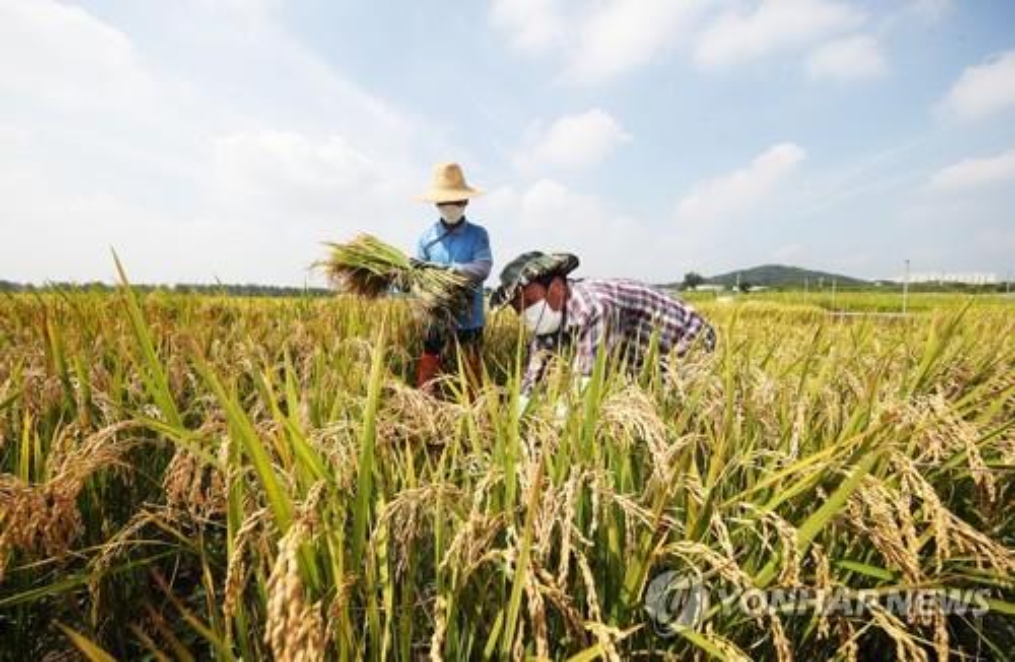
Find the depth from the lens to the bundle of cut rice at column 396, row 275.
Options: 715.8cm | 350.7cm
350.7cm
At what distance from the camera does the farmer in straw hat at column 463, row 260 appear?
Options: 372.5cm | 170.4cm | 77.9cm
372.5cm
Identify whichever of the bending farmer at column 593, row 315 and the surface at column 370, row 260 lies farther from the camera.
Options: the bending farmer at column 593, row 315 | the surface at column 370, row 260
the surface at column 370, row 260
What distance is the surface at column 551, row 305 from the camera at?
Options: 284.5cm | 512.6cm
284.5cm
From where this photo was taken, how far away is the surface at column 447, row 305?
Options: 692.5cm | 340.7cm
340.7cm
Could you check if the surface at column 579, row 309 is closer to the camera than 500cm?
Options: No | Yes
Yes
